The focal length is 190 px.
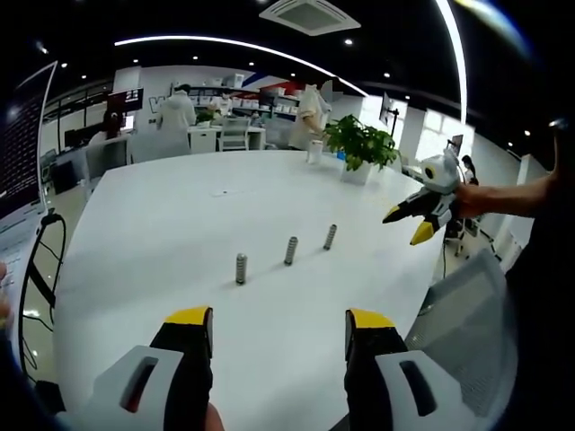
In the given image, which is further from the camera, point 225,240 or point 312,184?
point 312,184

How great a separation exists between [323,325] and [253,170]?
2.372 ft

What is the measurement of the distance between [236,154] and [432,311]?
114.3 centimetres

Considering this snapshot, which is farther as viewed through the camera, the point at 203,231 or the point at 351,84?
the point at 351,84

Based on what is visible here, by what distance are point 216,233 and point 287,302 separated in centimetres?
21.4

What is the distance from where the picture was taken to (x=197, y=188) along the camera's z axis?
0.576 m

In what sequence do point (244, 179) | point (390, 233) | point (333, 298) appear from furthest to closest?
point (244, 179)
point (390, 233)
point (333, 298)

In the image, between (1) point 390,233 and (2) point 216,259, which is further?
(1) point 390,233

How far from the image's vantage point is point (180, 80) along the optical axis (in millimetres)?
3588

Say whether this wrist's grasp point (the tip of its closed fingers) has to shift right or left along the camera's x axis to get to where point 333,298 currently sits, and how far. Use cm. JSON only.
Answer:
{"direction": "right", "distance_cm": 8.0}

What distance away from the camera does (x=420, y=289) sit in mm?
314

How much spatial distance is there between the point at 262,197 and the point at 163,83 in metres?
5.811

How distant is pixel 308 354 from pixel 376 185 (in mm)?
991

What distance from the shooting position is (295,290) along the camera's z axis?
294 mm

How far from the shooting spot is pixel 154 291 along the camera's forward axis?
0.771 ft

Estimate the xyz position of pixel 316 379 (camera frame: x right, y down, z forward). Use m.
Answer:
(0.041, 0.187, 0.170)

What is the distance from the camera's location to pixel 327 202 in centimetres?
62.2

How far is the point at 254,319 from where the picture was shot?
23.7 cm

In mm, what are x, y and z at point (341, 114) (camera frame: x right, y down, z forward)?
(2037, -3775, 5530)

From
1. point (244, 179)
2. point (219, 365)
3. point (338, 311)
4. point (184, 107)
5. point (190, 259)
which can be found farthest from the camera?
point (184, 107)

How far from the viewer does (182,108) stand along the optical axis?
1.798 m

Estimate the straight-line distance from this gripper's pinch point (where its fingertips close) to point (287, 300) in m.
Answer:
0.170

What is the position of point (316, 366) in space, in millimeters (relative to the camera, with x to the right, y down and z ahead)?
(42, 178, 185)

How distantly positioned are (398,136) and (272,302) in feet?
20.126

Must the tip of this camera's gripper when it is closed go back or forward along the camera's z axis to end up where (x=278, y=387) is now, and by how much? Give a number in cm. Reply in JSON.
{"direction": "forward", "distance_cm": 4.2}

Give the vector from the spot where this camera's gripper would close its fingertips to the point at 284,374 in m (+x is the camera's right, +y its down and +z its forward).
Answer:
(-0.001, 0.120, 0.058)

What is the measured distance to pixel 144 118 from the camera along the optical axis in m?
3.679
